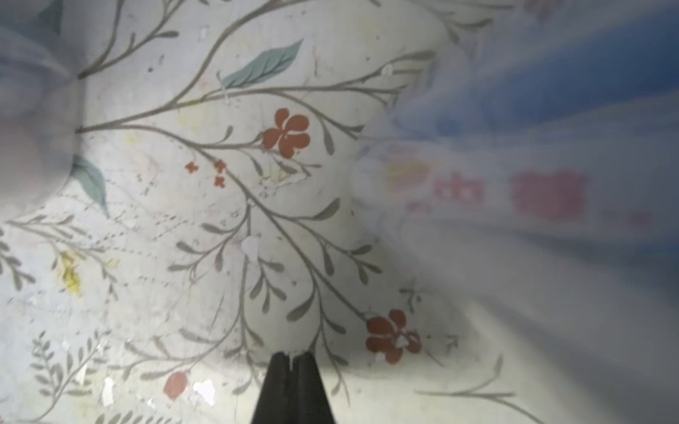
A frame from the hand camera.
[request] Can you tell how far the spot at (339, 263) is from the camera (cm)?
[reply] Roughly 11.8 centimetres from the viewpoint.
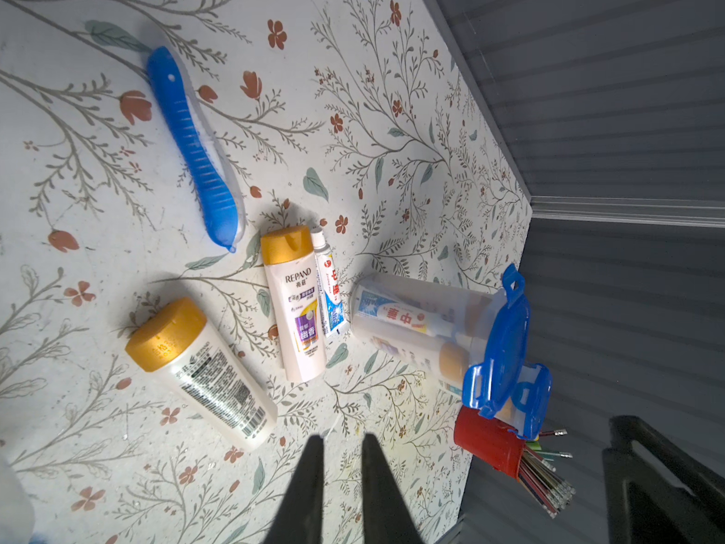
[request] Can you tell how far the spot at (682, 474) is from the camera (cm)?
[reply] Roughly 17.6 centimetres from the viewpoint.
